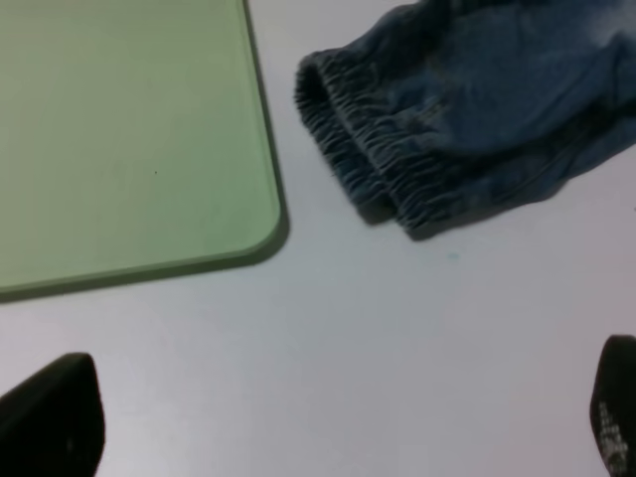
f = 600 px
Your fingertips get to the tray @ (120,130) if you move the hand 11.5 cm left, 0.0 cm up and 23.4 cm forward.
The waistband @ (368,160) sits 19.1 cm from the gripper's fingertips.
